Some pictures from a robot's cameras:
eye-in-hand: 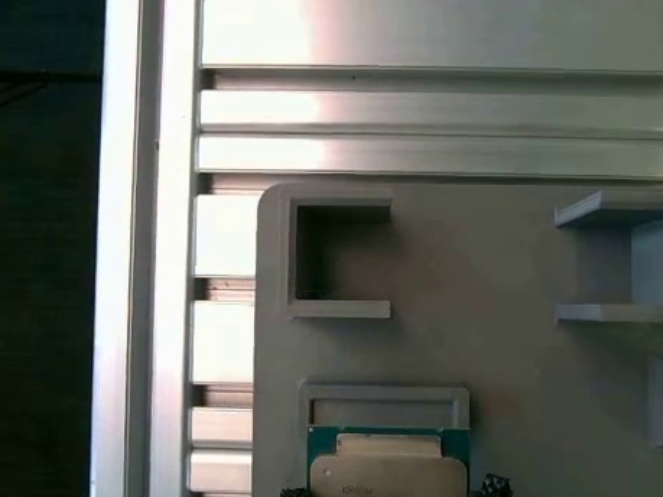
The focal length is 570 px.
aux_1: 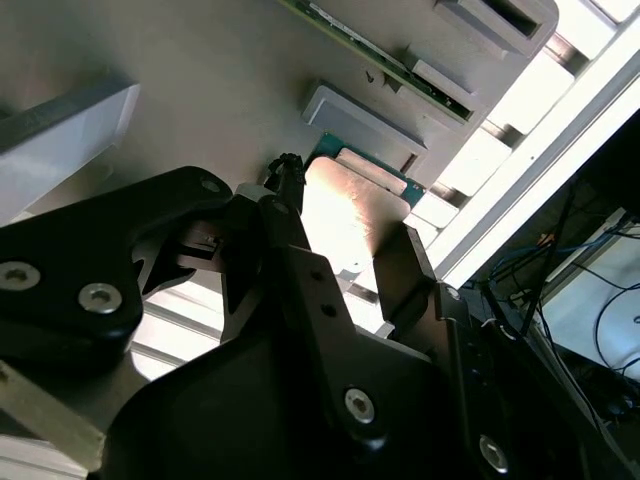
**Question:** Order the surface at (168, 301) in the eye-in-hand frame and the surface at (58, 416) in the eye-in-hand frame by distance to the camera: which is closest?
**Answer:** The surface at (168, 301) in the eye-in-hand frame sits closer.

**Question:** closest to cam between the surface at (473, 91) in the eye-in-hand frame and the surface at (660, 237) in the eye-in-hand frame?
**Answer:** The surface at (660, 237) in the eye-in-hand frame is in front.

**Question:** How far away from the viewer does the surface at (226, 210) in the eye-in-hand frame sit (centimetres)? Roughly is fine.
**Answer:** Depth: 22 centimetres.

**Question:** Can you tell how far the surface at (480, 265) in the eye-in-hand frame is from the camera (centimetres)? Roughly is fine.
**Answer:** 20 centimetres or so.

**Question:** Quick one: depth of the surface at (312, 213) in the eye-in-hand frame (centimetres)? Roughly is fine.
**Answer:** 19 centimetres from the camera.

